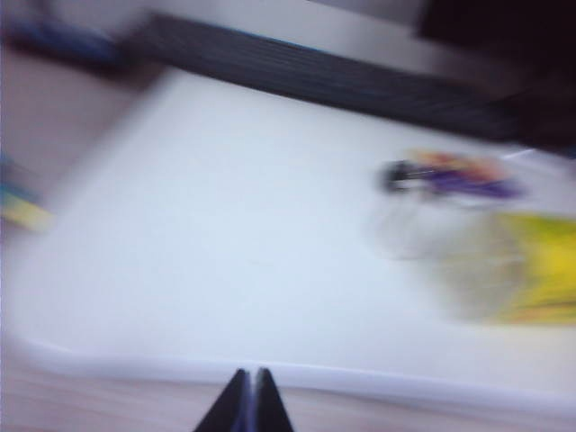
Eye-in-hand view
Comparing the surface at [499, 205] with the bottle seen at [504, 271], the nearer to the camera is the bottle seen at [504, 271].
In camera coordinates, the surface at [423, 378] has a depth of 0.206m.
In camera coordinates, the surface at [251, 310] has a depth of 0.207m.
